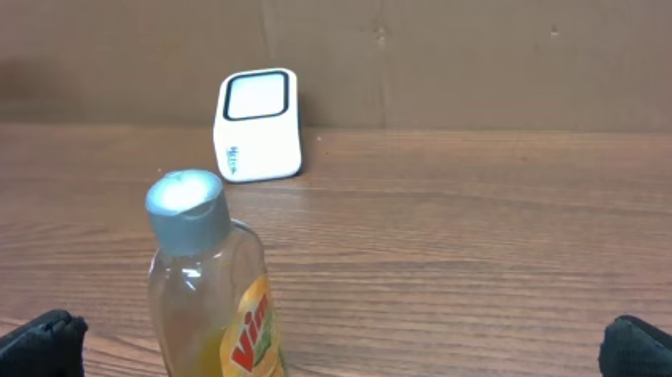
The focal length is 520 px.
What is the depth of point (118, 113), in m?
0.790
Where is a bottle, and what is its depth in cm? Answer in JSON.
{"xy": [209, 293], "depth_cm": 21.2}
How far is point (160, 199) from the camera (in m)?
0.202
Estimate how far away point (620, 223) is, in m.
0.425
